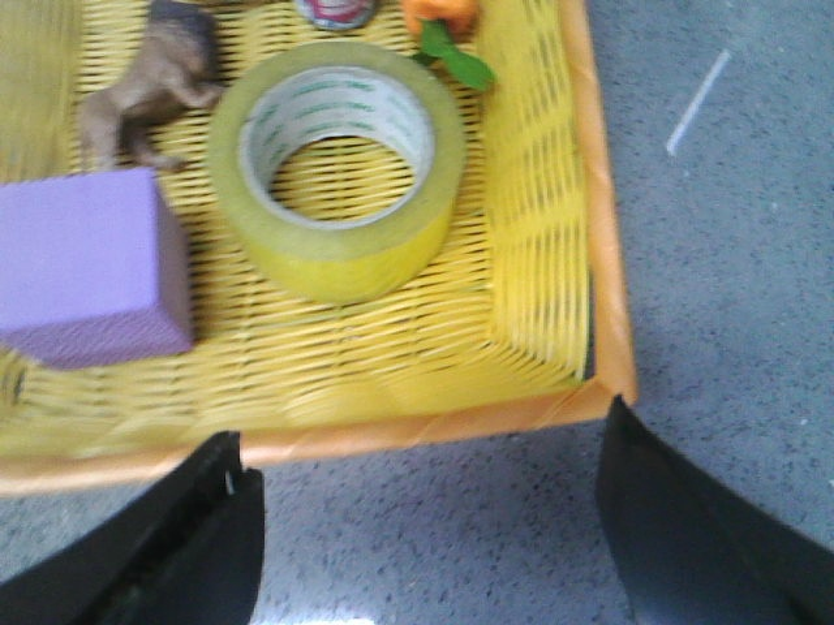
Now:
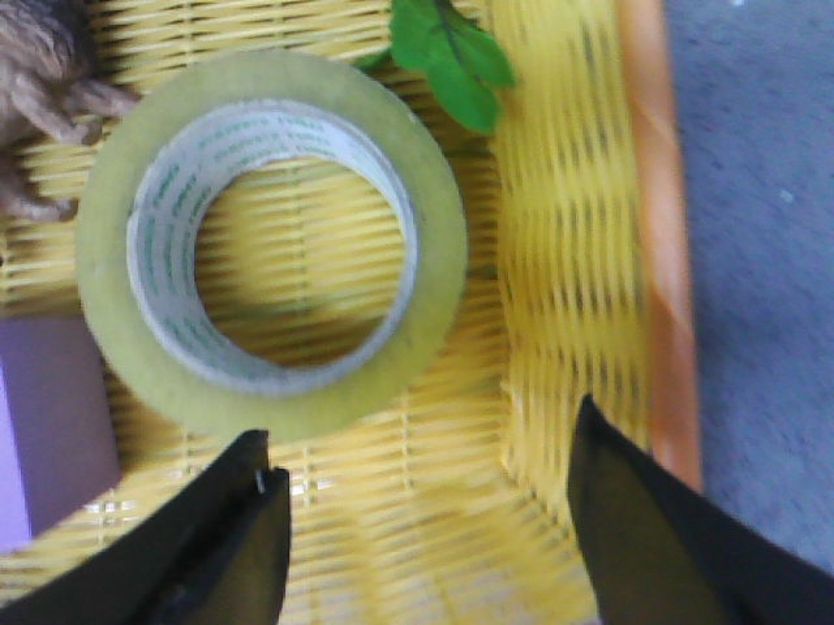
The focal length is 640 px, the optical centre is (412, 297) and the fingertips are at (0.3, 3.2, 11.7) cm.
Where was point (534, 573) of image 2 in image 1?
[516, 391]
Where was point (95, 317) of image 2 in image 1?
[214, 180]
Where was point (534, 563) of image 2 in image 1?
[516, 385]
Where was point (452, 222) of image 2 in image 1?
[455, 134]
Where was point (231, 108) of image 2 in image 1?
[317, 69]
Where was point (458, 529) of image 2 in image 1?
[453, 371]
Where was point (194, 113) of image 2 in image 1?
[293, 71]
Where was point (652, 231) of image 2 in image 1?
[584, 134]
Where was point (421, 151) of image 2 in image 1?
[437, 95]
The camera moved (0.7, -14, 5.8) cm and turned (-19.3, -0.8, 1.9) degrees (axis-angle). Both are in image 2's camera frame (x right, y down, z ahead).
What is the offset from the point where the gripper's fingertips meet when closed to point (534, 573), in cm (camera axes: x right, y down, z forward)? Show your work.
Same point in image 1: (516, 391)
Lens distortion: small
With the camera's turn undone = (516, 391) rotated by (19.3, 0.8, -1.9) degrees = (526, 170)
Shift in y = 170 − 573 = -403 px
Pixels from centre = 170 − 297 = -127 px
Depth = (focal length × move down − pixels from centre × move ahead) / shift = (640 × (-14) − (-127) × 5.8) / (-403) = (-8960 − (-736.6)) / (-403) = -8223.4 / (-403) = 20.4 cm
Right of the camera = (x − centre x) × depth / focal length = (534 − 412) × 20.4 / 640 = 3.9 cm
Down from the camera = (y − centre y) × depth / focal length = (573 − 297) × 20.4 / 640 = 8.8 cm
Offset = (right, down, depth) − fingertips = (3.9, 8.8, 20.4) − (0.3, 3.2, 11.7) = (3.6, 5.6, 8.7) cm
Between the fingers? no
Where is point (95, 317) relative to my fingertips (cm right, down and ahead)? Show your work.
Same point in image 1: (214, 180)
Lens distortion: small
With the camera's turn undone = (214, 180) rotated by (19.3, 0.8, -1.9) degrees = (191, -58)
Shift in y = -58 − 317 = -375 px
Pixels from centre = -58 − 297 = -355 px
Depth = (focal length × move down − pixels from centre × move ahead) / shift = (640 × (-14) − (-355) × 5.8) / (-375) = (-8960 − (-2059)) / (-375) = -6901 / (-375) = 18.4 cm
Right of the camera = (x − centre x) × depth / focal length = (95 − 412) × 18.4 / 640 = -9.1 cm
Down from the camera = (y − centre y) × depth / focal length = (317 − 297) × 18.4 / 640 = 0.6 cm
Offset = (right, down, depth) − fingertips = (-9.1, 0.6, 18.4) − (0.3, 3.2, 11.7) = (-9.4, -2.6, 6.7) cm
Between the fingers? no
